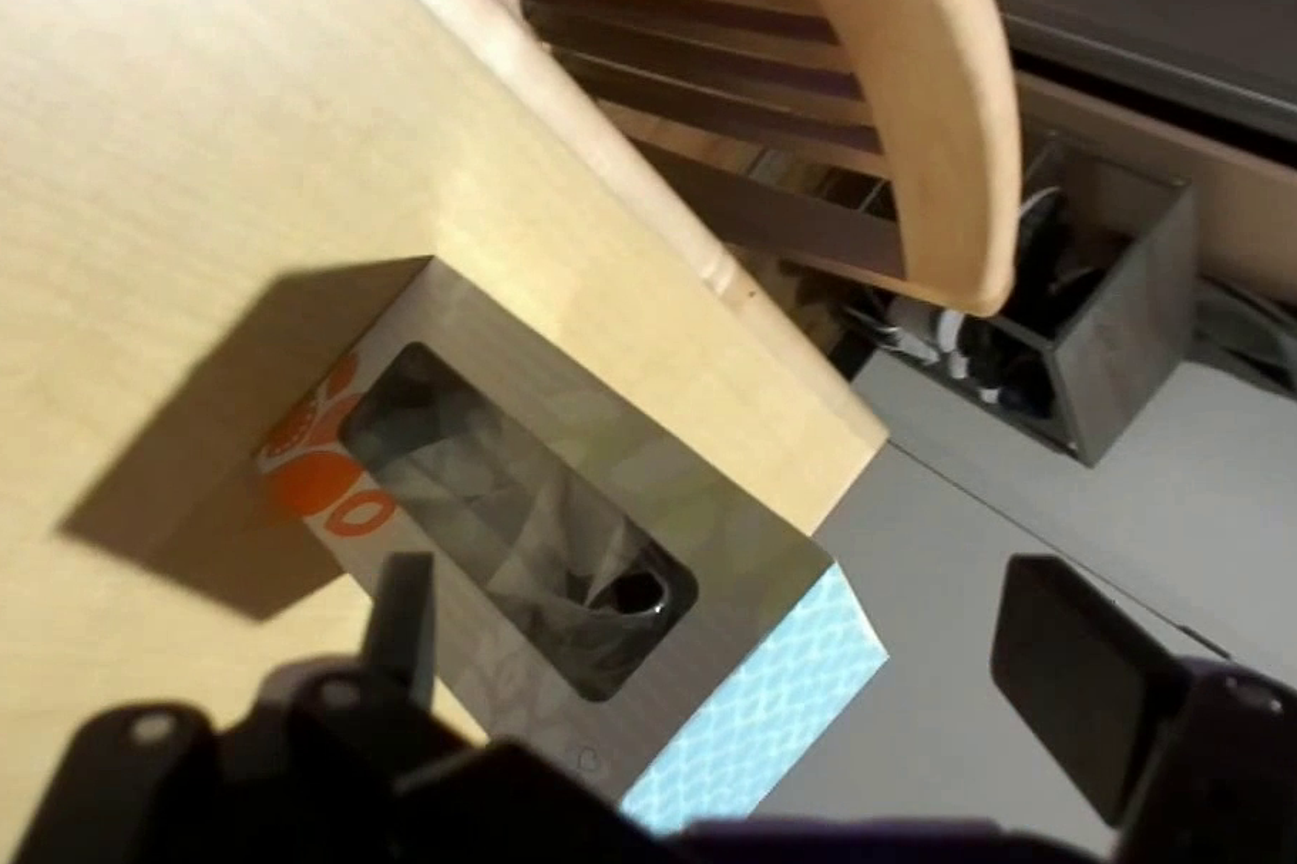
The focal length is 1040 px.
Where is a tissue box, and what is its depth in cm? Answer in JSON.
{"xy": [657, 639], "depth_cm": 34.0}
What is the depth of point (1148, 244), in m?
1.637
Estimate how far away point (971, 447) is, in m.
2.283
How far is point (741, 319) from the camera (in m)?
0.647
